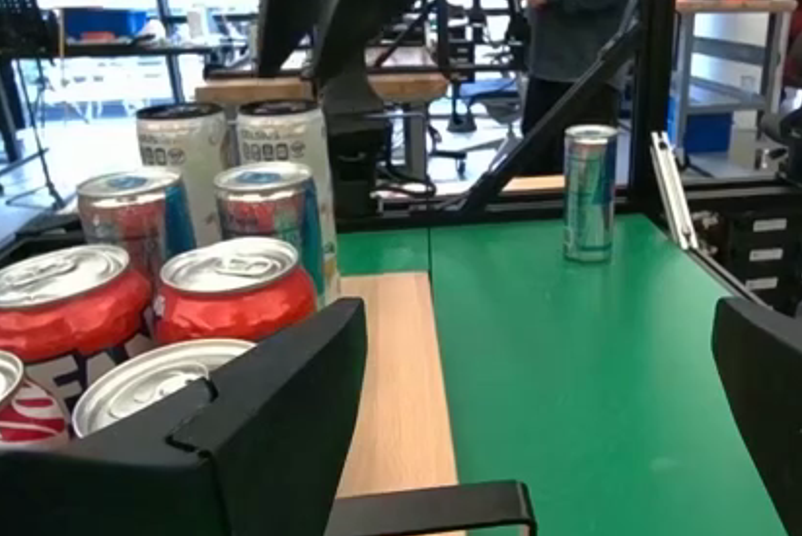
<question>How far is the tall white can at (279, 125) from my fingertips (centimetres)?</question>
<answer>34.1 centimetres</answer>
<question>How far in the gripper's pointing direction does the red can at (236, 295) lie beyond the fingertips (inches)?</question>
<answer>5.0 inches</answer>
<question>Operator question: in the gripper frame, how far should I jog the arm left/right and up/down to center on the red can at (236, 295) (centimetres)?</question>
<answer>left: 10.9 centimetres, down: 6.0 centimetres</answer>
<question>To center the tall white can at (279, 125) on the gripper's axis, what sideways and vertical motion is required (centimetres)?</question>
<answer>left: 14.4 centimetres, down: 2.9 centimetres</answer>
